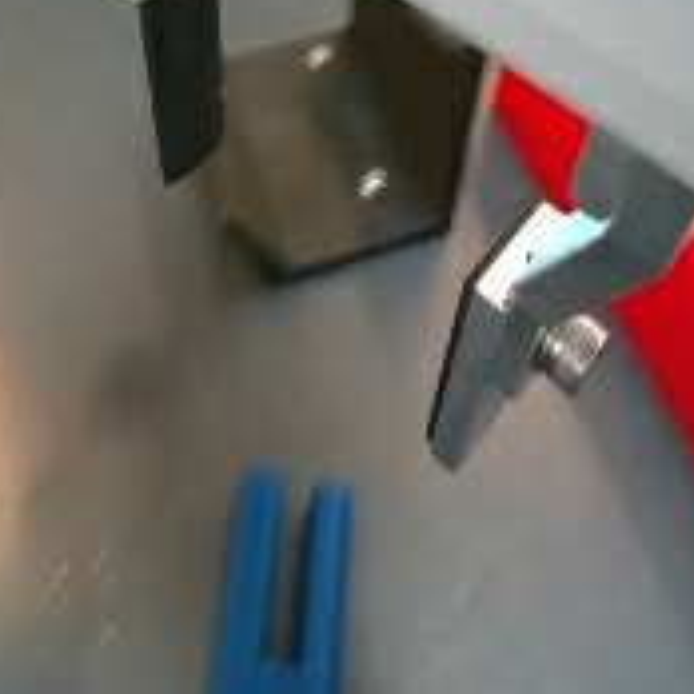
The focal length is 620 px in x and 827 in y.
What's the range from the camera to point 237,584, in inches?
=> 7.6
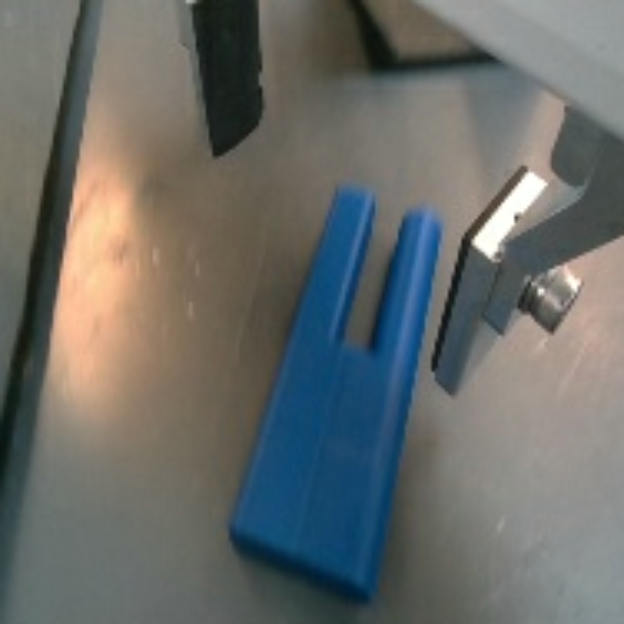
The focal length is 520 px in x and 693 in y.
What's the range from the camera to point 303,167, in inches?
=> 8.4
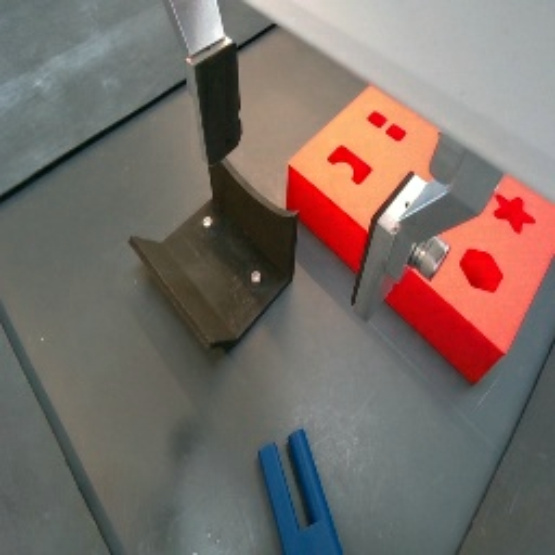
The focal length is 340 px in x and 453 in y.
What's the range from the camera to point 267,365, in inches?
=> 12.0
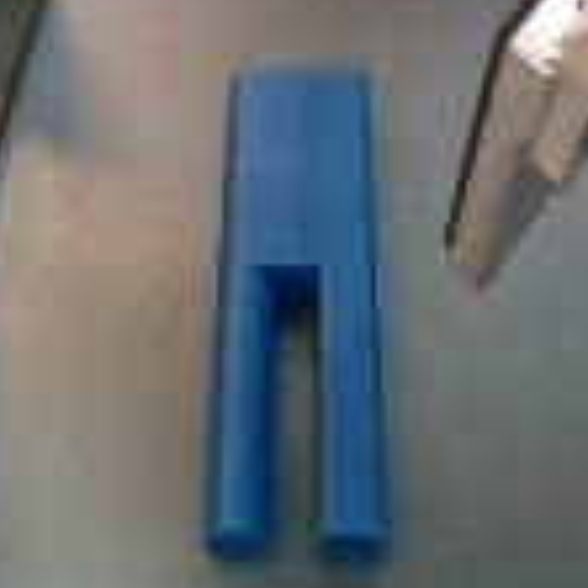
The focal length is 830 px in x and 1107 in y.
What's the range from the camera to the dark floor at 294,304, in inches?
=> 8.4
